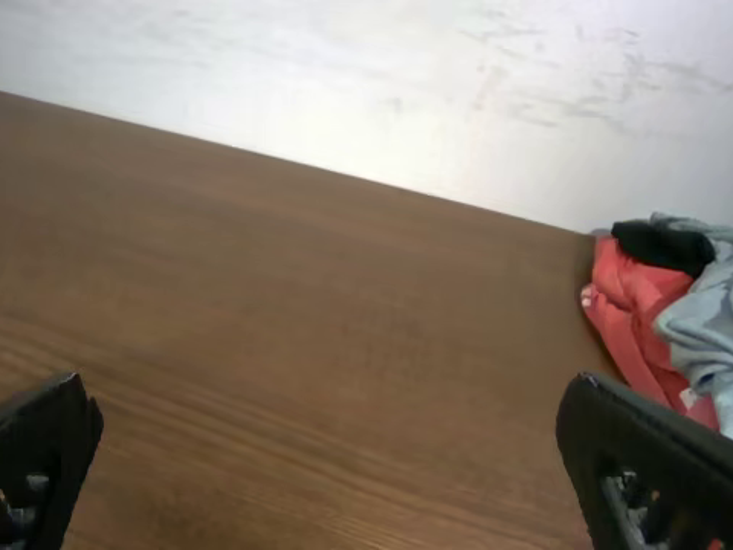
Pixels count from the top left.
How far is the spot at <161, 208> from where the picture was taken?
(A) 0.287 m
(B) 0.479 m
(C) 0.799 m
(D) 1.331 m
B
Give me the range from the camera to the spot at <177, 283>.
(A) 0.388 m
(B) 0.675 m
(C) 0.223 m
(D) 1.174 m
A
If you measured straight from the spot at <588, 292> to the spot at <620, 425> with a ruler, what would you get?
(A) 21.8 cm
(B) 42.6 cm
B
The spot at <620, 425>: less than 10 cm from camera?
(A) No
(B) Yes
B
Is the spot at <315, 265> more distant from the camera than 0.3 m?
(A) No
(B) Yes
B
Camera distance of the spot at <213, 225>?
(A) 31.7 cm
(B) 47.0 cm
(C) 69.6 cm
B
